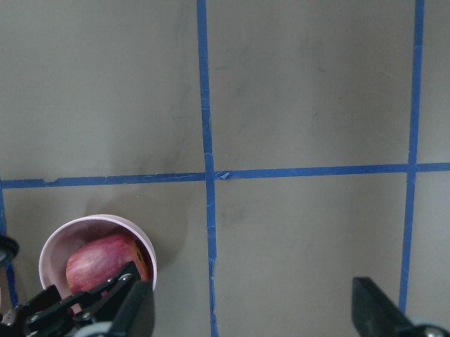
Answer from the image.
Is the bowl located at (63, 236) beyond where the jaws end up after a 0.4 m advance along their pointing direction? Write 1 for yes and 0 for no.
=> 0
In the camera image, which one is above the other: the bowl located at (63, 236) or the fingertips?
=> In the camera image, the bowl located at (63, 236) is above the fingertips.
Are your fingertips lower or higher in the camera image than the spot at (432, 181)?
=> The fingertips are lower in the camera image.
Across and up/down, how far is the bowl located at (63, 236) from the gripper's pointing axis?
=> Move 18.3 cm left and 3.0 cm down.
